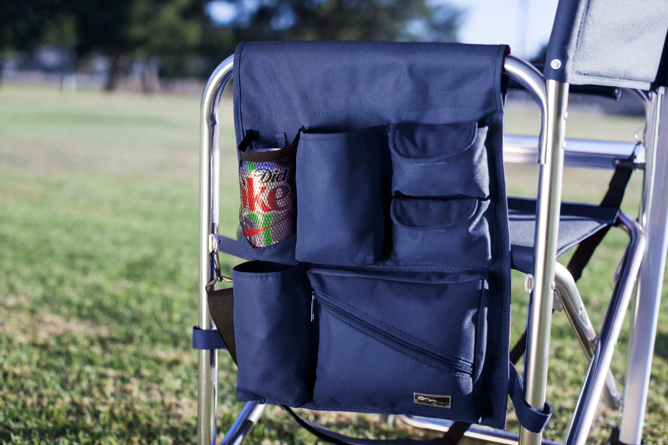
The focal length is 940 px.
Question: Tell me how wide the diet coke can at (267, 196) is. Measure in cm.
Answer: 6.6

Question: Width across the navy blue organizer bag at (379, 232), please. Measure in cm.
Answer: 32.7

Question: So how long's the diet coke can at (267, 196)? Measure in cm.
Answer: 11.8

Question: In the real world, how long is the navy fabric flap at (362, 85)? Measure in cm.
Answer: 32.3

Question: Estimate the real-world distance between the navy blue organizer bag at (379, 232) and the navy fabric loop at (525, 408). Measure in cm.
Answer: 27.0

